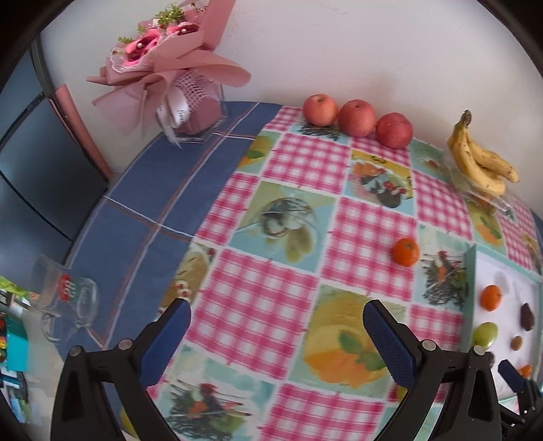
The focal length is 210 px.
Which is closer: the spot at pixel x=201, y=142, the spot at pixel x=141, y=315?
spot at pixel x=141, y=315
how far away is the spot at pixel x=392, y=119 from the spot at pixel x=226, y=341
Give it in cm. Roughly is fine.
44
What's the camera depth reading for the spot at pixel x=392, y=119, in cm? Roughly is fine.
29
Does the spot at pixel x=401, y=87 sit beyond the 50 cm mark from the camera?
no
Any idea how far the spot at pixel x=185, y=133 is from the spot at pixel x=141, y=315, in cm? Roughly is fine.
35
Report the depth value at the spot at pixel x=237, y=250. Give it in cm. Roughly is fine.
26
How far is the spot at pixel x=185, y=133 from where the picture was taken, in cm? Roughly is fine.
37
